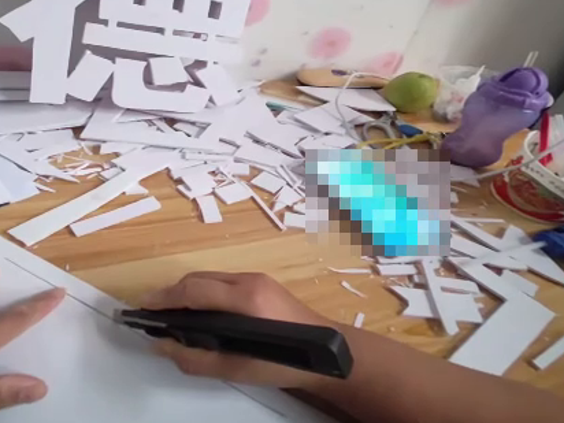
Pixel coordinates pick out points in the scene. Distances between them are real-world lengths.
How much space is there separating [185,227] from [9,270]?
142 mm

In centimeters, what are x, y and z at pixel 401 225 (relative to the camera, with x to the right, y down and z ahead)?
(11.4, 1.2, 44.7)

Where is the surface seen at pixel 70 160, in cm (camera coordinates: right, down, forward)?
(-22.7, -7.2, 44.1)

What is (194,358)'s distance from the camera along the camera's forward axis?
282mm

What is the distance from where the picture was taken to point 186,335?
10.93 inches

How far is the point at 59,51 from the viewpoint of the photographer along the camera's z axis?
407 millimetres

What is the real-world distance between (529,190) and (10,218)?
515 mm

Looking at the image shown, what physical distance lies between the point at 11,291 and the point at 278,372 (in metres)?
0.19

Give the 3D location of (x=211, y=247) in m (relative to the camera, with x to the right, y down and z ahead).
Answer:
(-0.063, 0.038, 0.398)

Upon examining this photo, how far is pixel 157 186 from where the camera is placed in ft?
1.44

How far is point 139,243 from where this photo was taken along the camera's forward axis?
15.18 inches

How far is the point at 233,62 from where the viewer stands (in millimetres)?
499

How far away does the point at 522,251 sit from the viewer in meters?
0.46

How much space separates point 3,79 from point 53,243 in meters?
0.31

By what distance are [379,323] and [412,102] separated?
1.434 ft

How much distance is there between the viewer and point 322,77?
2.148 feet

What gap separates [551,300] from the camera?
431 millimetres
